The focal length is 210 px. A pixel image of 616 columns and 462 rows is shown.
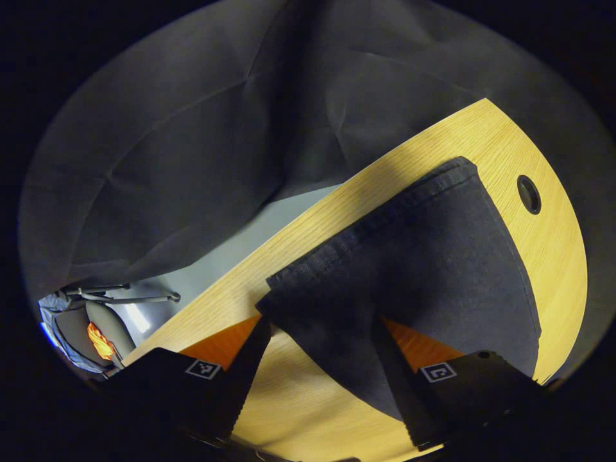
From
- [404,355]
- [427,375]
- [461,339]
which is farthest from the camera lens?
[461,339]

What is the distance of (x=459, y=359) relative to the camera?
0.059 meters

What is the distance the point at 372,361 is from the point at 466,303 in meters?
0.093

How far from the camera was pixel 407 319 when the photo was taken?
12.4 centimetres

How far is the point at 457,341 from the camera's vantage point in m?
0.115

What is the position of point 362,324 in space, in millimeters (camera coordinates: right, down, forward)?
(38, 76, 129)

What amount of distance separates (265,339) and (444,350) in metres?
0.121

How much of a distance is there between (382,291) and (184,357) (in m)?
0.131

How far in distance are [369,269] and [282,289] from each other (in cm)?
6.3

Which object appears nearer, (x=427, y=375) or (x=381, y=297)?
(x=427, y=375)

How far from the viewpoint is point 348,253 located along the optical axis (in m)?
0.132

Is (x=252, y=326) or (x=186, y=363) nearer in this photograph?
(x=186, y=363)

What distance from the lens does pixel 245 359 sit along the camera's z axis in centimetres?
8.9

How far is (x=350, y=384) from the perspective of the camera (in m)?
0.126

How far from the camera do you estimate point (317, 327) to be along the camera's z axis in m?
0.134

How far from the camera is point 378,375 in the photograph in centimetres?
12.3

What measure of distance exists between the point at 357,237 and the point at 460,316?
0.116 metres

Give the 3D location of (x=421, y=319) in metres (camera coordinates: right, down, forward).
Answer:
(0.083, 0.075, 0.123)

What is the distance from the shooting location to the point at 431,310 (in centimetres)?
12.2

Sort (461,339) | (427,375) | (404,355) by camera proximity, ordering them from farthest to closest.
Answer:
(461,339), (404,355), (427,375)

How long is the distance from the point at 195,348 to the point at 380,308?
124 mm

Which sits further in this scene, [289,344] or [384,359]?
[289,344]

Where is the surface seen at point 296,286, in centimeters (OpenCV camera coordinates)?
(-0.8, 4.3, 13.7)
